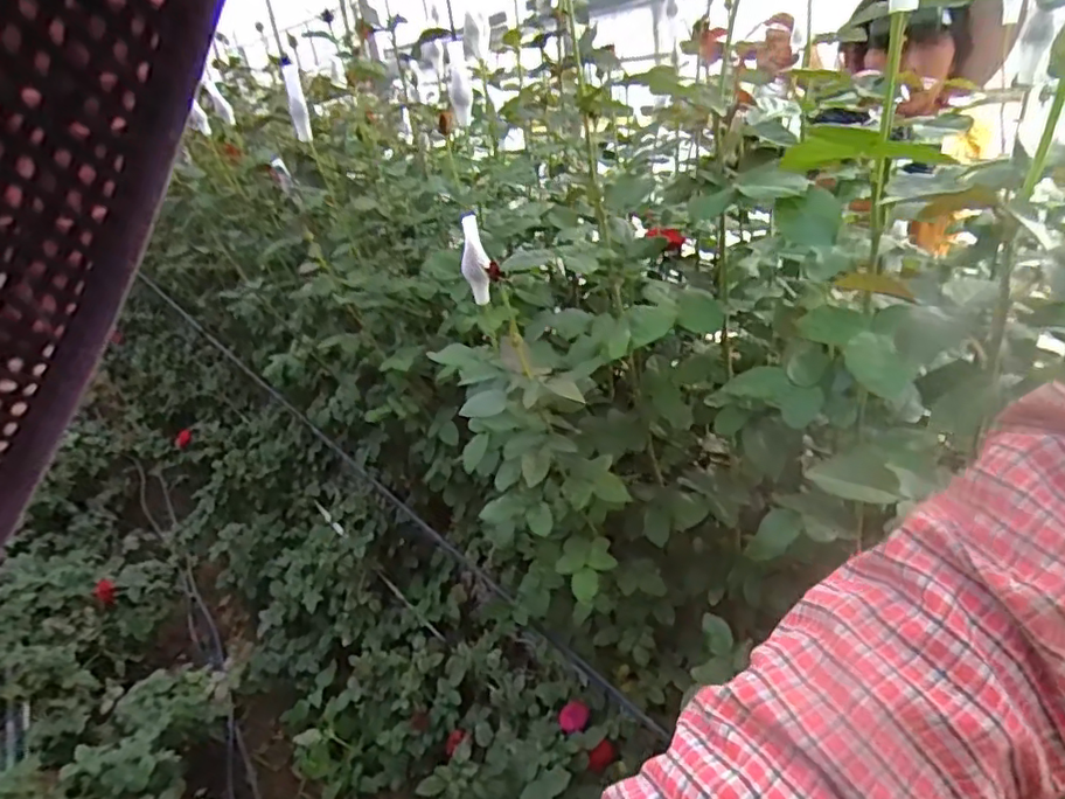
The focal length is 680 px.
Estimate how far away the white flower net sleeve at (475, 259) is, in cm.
75.5
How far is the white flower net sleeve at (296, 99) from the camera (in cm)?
98.5
